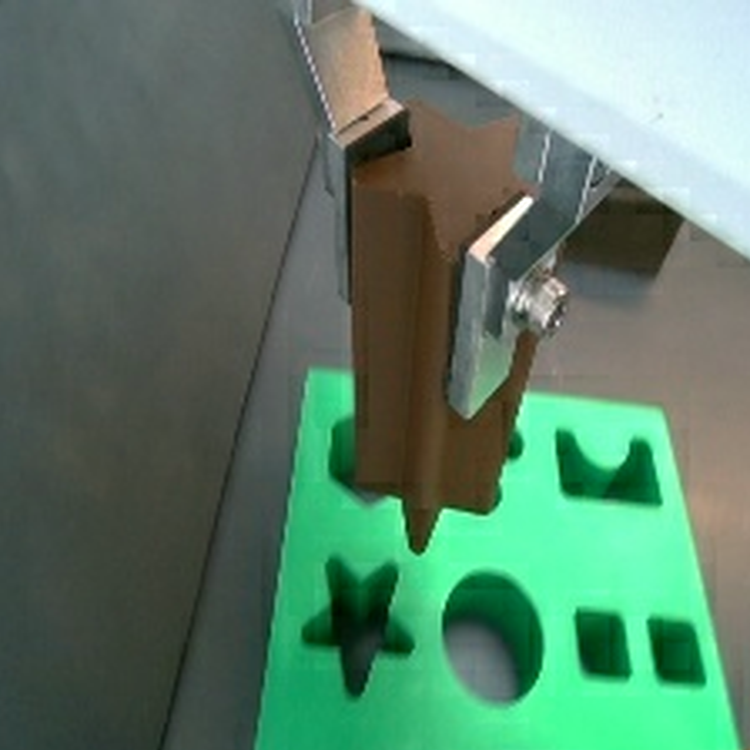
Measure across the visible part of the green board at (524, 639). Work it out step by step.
True size ≈ 22.8 cm
Edge pixels: (275, 612), (718, 660)
Size in pixels = √((718 - 275)² + (660 - 612)²) = 446 px
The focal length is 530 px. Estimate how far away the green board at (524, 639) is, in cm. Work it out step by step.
Distance from the camera = focal length · true size / size in pixels = 530 · 22.8 / 446 = 27.1 cm
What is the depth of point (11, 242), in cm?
26.7
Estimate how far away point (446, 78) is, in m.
0.59
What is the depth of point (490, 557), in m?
0.28
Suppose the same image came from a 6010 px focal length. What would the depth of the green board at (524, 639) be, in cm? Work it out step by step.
Distance from the camera = focal length · true size / size in pixels = 6010 · 22.8 / 446 = 307.2 cm
